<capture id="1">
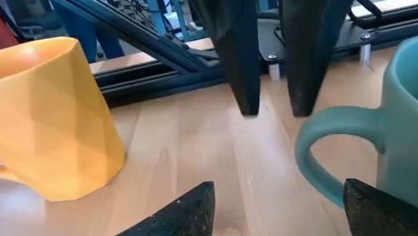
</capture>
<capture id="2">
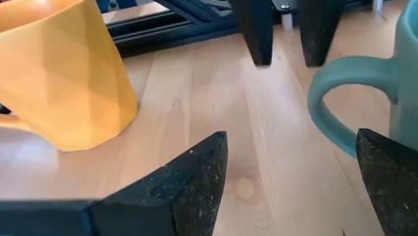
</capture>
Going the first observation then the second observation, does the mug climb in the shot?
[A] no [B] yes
[B] yes
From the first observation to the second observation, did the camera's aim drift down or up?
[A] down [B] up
[A] down
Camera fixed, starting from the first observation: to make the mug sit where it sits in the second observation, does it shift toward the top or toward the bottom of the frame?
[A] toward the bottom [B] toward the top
[B] toward the top
